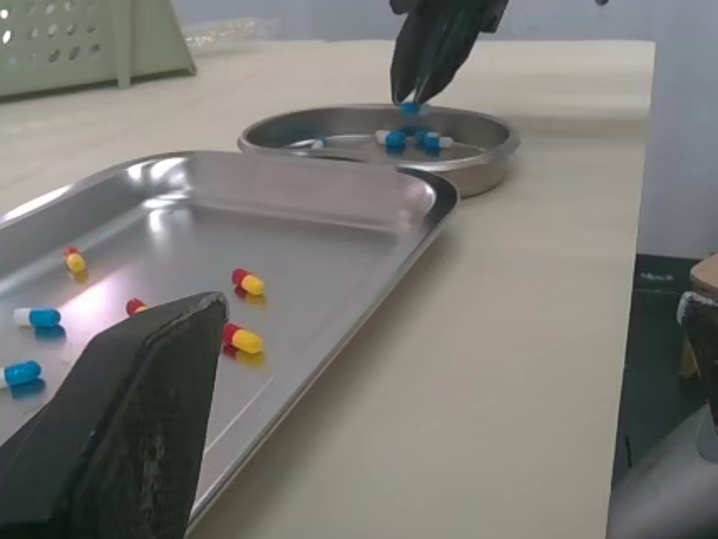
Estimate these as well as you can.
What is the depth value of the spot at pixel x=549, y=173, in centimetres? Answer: The camera is 39.1 centimetres from the spot at pixel x=549, y=173.
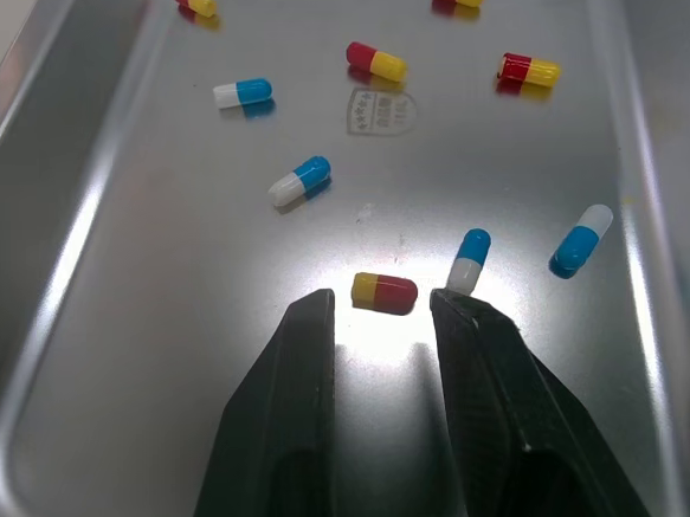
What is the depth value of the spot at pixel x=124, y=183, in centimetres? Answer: The camera is 13.9 centimetres from the spot at pixel x=124, y=183.
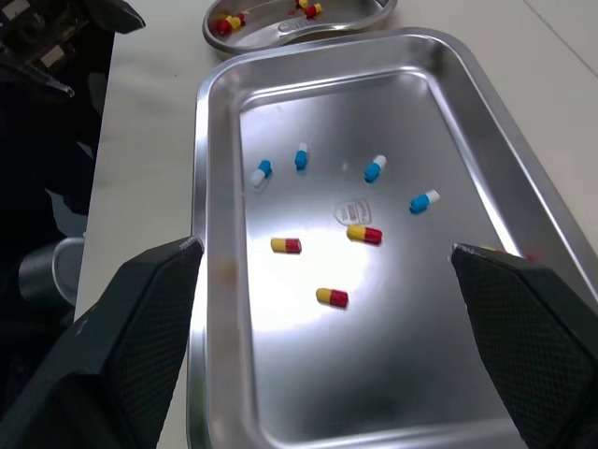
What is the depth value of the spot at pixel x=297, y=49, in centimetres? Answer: The camera is 28.6 centimetres from the spot at pixel x=297, y=49.
